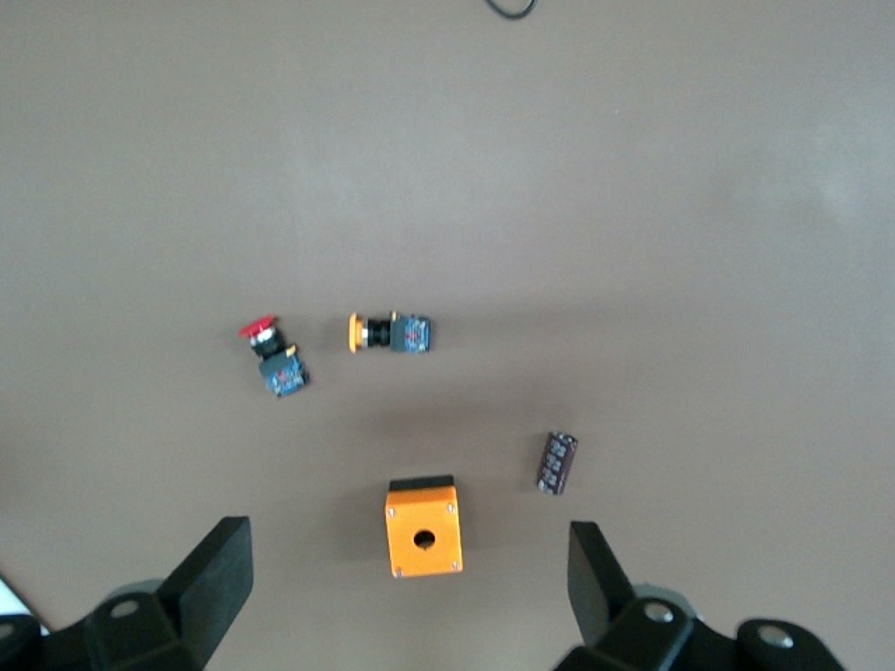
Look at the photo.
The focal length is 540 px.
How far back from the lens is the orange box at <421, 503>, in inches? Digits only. 21.1
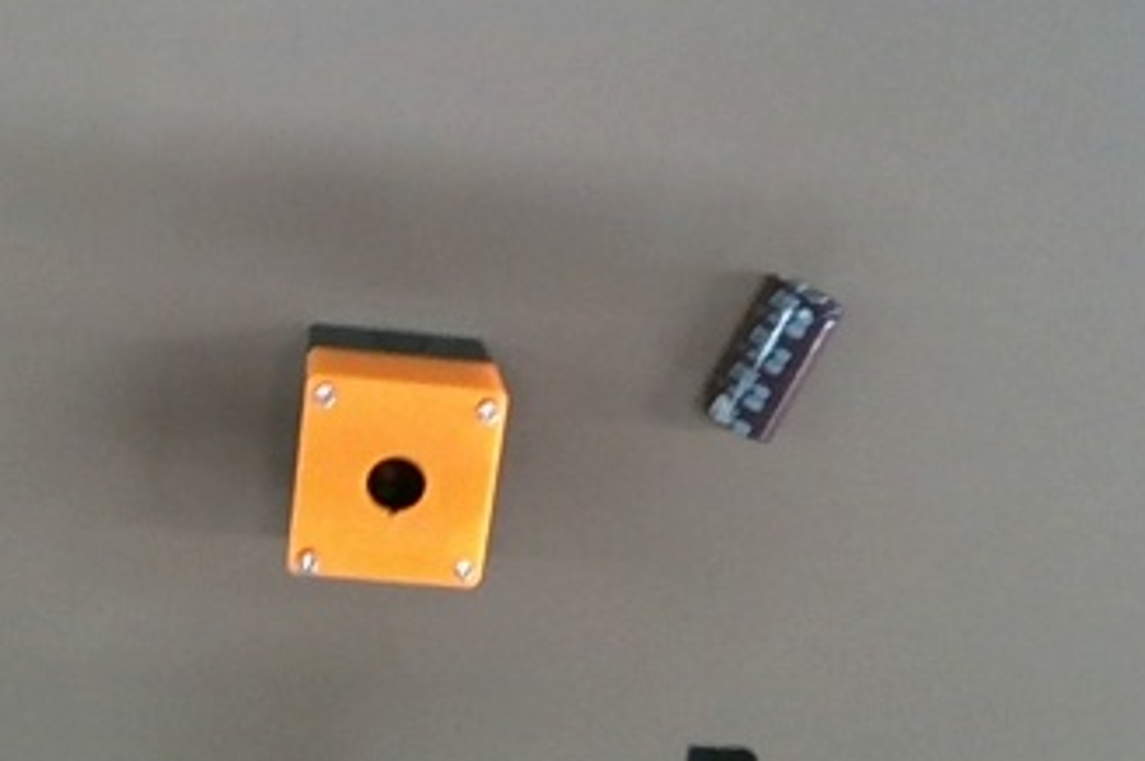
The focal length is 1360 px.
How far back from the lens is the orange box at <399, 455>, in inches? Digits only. 19.2
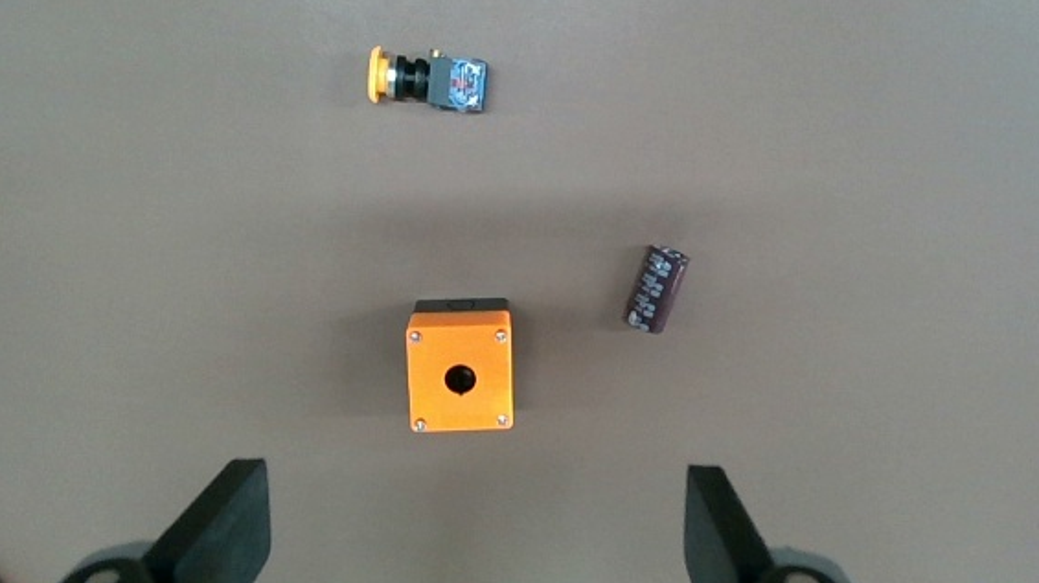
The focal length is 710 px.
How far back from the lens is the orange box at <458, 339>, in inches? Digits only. 19.3
